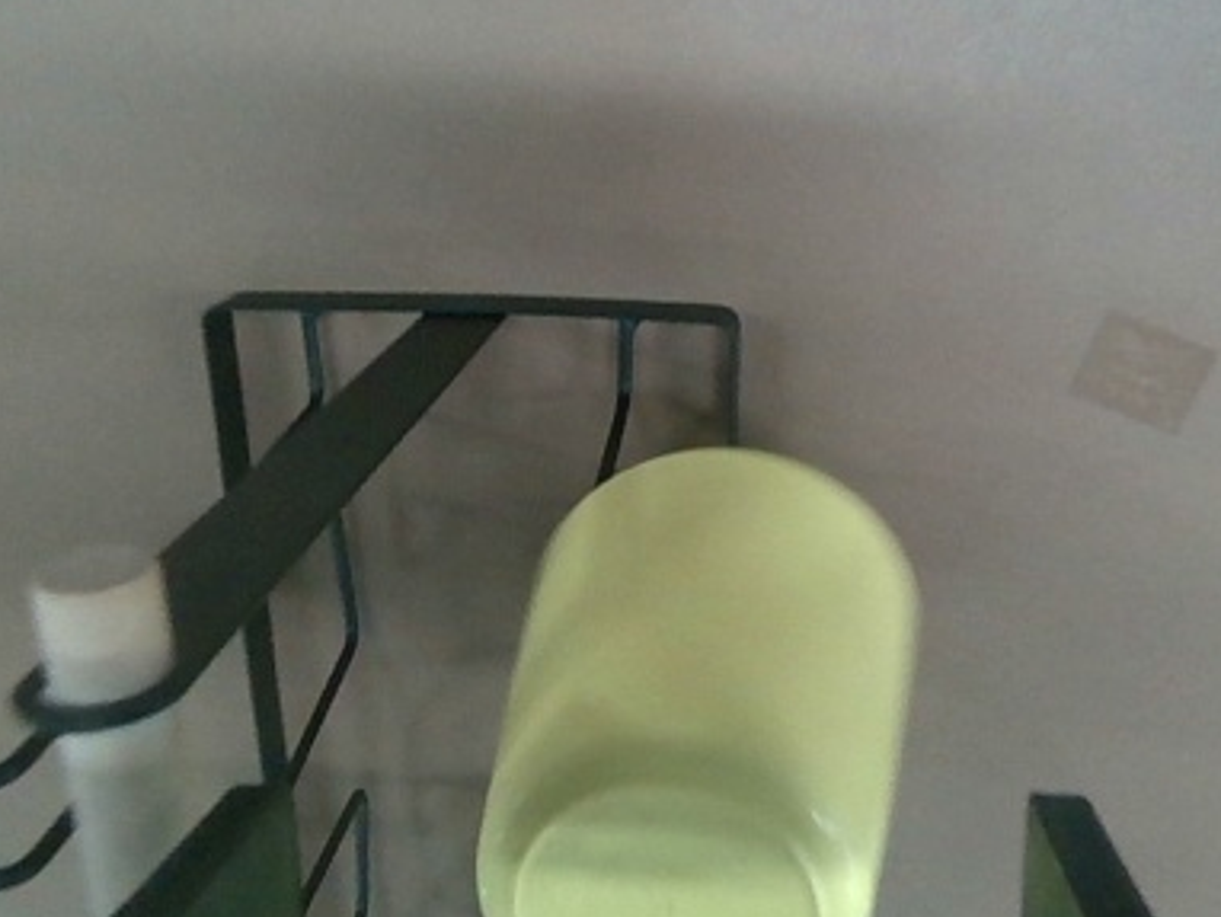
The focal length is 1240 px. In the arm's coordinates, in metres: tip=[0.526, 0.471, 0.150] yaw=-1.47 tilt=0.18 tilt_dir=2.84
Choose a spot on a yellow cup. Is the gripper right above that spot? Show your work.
Yellow cup: pixel (692, 762)
Spot straight below the gripper: (685, 765)
Gap right in the image: about 0.001 m
Gap up in the image: about 0.000 m
Image right, in the arm's axes = (cos(yaw), sin(yaw)) = (cos(-1.47), sin(-1.47)) = (0.101, -0.995)
Image up, in the arm's axes = (-sin(yaw), cos(yaw)) = (0.995, 0.101)
Move = gap right * image right + gap up * image up = 0.001 * (0.101, -0.995) + 0.000 * (0.995, 0.101) = (0.000, -0.001) m
New position = tip + move = (0.526, 0.471) + (0.000, -0.001) = (0.526, 0.470) m
Length of the move = sqrt(0.000^2 + (-0.001)^2) = 0.001 m
Lined up (within 0.02 m)? 0.001 < 0.02, so yes
